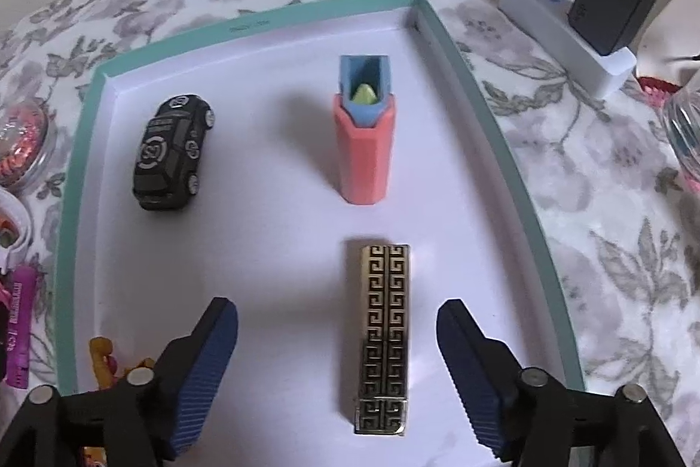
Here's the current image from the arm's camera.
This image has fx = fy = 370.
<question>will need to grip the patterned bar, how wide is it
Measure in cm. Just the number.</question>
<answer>1.8</answer>
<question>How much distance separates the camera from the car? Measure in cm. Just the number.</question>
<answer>17.4</answer>
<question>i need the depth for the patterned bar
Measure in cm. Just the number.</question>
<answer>15.2</answer>
